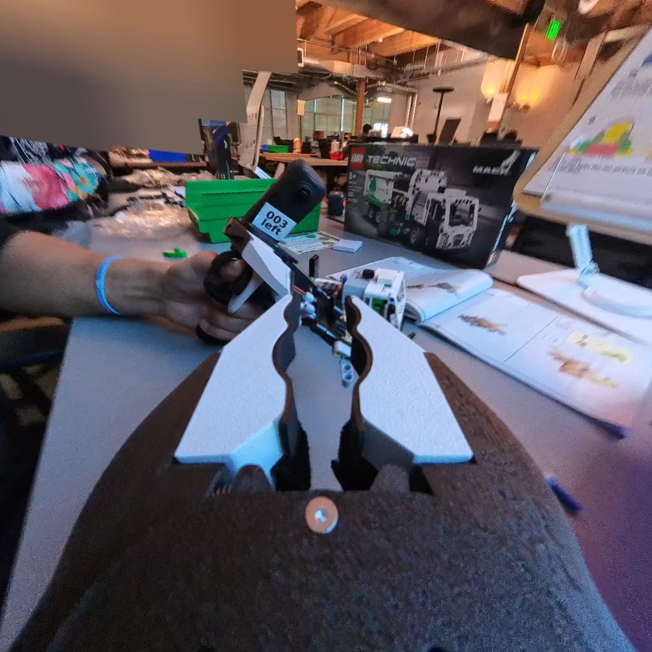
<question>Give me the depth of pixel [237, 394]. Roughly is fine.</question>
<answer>3 inches</answer>
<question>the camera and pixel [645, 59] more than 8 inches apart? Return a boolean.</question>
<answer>True</answer>
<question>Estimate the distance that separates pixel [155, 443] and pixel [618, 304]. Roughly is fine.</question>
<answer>21 inches</answer>
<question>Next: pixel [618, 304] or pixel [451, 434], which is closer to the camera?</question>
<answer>Pixel [451, 434]</answer>
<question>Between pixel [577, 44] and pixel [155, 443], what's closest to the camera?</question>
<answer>Pixel [155, 443]</answer>
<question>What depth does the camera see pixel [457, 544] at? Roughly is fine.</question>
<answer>2 inches</answer>
